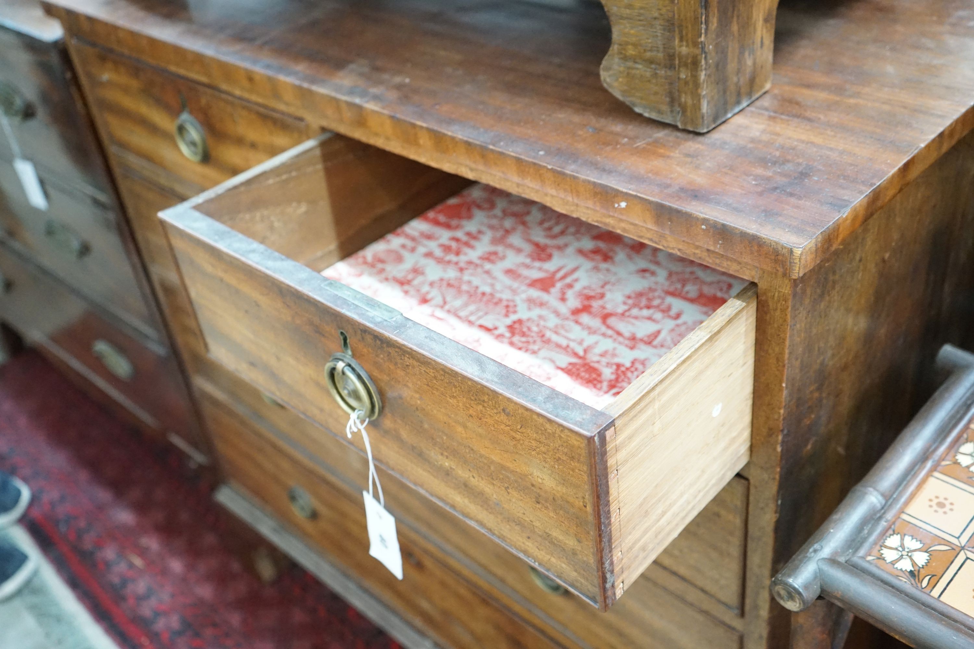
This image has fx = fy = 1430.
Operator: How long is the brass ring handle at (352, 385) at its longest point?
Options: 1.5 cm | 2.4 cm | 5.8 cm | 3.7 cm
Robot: 5.8 cm
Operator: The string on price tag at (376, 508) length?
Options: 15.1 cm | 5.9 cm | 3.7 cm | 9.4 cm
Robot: 15.1 cm
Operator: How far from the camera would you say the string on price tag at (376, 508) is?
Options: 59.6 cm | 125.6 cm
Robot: 125.6 cm
